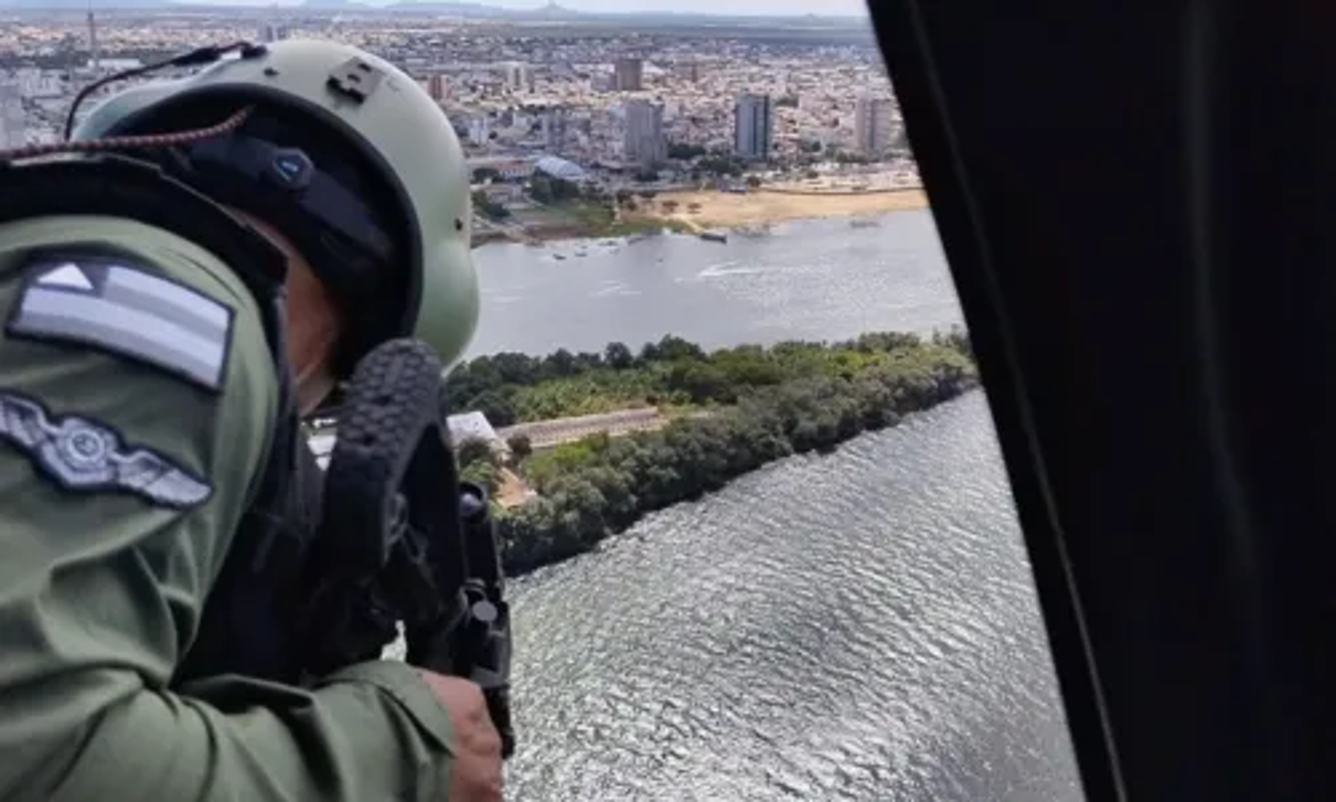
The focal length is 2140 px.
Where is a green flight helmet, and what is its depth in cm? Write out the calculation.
Pixel: (329, 180)
Edges: (185, 78), (474, 287)
Size in pixels = √((474 − 185)² + (287 − 78)²) = 357 px
True size ≈ 26.0 cm
Distance from the camera = focal length × true size / size in pixels = 2140 × 26.0 / 357 = 155.9 cm
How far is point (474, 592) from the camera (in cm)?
154.3
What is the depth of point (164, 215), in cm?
131.8
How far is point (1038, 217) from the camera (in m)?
1.263
